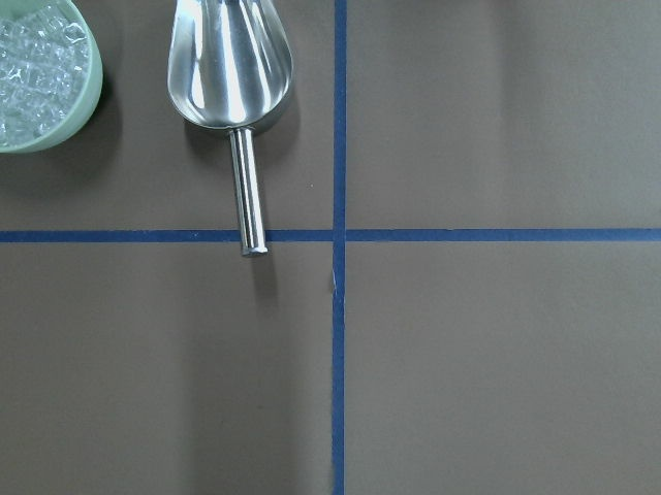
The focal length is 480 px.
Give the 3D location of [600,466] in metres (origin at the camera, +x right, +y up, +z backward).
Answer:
(0.209, -0.172, -0.370)

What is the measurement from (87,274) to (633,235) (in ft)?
1.462

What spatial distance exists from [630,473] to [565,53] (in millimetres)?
339

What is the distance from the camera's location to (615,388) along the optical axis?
37.3 centimetres

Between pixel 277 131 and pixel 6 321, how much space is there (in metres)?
0.276

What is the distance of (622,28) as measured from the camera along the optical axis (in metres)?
0.390

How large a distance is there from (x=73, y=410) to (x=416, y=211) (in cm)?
32.4

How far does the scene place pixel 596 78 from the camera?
388 mm

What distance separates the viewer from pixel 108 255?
1.304ft

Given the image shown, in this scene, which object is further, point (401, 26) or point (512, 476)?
point (401, 26)

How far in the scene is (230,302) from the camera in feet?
1.281

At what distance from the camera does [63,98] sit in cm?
36.6

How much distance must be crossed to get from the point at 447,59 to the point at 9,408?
0.464 m

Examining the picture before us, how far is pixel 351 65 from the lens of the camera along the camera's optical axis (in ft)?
1.305

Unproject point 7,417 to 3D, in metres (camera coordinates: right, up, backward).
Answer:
(-0.268, -0.142, -0.393)

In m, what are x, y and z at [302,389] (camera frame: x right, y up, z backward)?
(-0.024, -0.115, -0.383)

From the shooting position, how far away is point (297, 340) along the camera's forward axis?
38.6 cm

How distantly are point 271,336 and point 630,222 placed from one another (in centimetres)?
30.2

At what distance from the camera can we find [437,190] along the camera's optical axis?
0.388m
